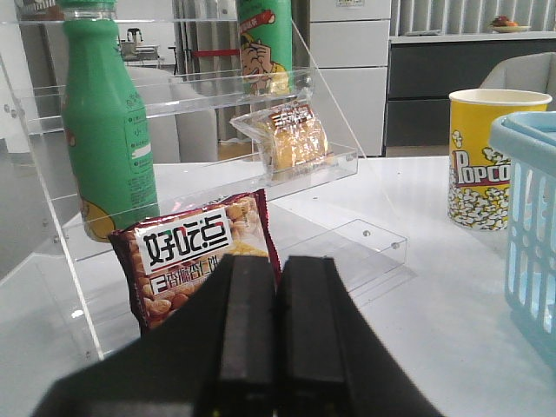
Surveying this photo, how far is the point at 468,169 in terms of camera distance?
1.864 feet

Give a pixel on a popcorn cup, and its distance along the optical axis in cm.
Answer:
(486, 156), 54.6 cm

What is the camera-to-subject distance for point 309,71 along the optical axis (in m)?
0.547

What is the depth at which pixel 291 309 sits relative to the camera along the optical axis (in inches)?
3.46

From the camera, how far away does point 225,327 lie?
83 mm

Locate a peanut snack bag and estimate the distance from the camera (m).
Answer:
(195, 252), 0.357 m

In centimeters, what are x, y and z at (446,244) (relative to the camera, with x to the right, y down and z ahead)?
(21.9, 7.2, 55.7)

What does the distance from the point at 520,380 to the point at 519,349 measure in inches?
1.50

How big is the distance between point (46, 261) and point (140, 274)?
288 mm

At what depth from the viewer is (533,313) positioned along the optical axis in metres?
0.369

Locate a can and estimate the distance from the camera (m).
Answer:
(265,48), 0.505 m

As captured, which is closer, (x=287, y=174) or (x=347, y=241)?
(x=287, y=174)

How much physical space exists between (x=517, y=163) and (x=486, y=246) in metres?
0.225

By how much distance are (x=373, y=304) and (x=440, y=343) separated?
0.076 meters

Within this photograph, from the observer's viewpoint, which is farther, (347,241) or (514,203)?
(347,241)

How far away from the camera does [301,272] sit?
104 millimetres

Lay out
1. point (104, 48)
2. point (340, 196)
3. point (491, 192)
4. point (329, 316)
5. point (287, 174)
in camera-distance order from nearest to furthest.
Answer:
point (329, 316) → point (104, 48) → point (287, 174) → point (491, 192) → point (340, 196)

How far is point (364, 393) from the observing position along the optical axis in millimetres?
68

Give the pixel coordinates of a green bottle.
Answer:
[109, 140]

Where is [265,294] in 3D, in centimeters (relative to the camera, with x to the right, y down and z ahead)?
(-0.3, 2.4, 9.8)

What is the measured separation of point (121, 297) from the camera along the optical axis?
0.470 metres
